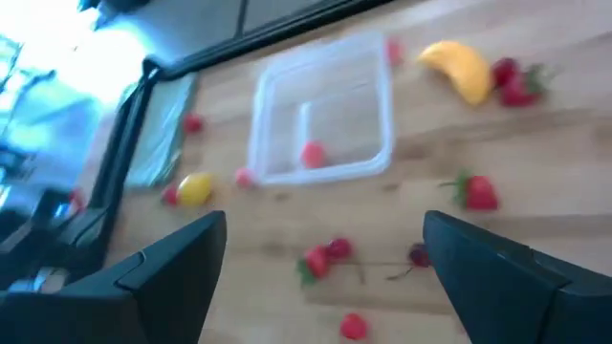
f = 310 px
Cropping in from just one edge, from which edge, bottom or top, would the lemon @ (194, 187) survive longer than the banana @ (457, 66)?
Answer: Top.
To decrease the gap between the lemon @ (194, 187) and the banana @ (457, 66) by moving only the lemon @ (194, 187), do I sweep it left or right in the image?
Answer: Right.
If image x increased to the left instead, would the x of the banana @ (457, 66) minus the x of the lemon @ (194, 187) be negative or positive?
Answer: Negative.
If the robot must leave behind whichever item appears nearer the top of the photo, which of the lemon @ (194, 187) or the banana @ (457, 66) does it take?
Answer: The lemon.
